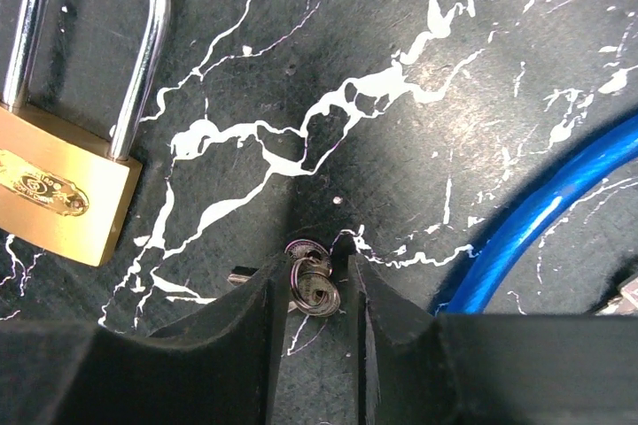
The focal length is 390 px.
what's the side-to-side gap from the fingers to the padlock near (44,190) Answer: The left/right gap between the gripper fingers and the padlock near (44,190) measures 9.7 centimeters left.
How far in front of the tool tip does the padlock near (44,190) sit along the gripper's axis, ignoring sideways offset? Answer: The axial distance from the jaws to the padlock near (44,190) is 1.4 centimeters.
